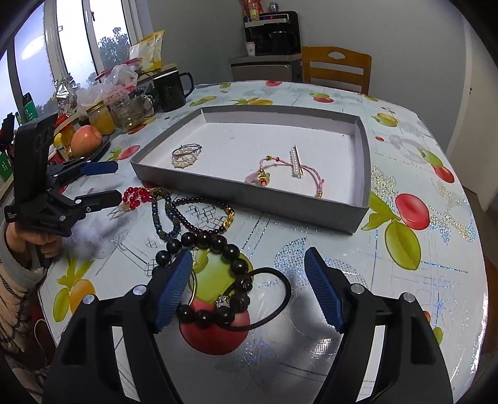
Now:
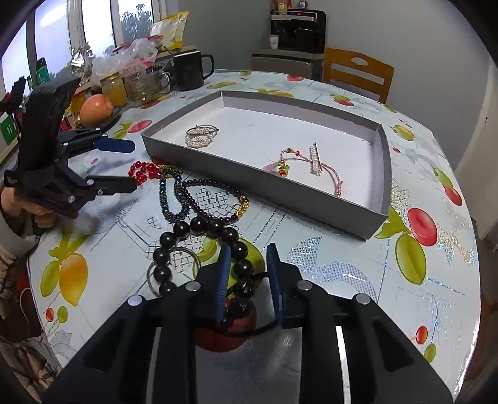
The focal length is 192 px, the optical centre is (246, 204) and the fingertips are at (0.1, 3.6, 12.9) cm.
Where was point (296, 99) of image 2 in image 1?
[274, 105]
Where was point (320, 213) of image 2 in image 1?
[303, 215]
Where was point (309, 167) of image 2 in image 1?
[290, 171]
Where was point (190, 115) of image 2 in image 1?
[174, 136]
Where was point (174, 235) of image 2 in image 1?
[168, 253]
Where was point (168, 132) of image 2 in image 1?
[155, 156]
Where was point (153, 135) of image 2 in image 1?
[141, 161]
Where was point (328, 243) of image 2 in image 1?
[313, 242]
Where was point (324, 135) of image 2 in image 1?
[304, 136]
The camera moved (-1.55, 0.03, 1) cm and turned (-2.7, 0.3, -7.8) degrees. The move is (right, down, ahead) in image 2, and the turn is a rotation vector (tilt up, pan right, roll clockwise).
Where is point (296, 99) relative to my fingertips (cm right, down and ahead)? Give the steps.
Match in image 1: (274, 105)
Lens distortion: too large to triangulate
Depth ~ 26.5 cm
Right of the camera ~ 8.0 cm
Down from the camera ~ -16.7 cm
Offset = (right, down, depth) - fingertips = (8.0, -16.7, 26.5) - (0.1, 3.6, 12.9) = (7.9, -20.3, 13.6) cm
Would the fingertips close on that exact spot? no
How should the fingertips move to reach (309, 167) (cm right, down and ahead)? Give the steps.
Match in image 1: (290, 171)
Lens distortion: too large to triangulate
Depth ~ 20.7 cm
Right of the camera ~ 7.2 cm
Down from the camera ~ -4.1 cm
Offset = (right, down, depth) - fingertips = (7.2, -4.1, 20.7) - (0.1, 3.6, 12.9) = (7.1, -7.7, 7.8) cm
Would the fingertips close on that exact spot? no
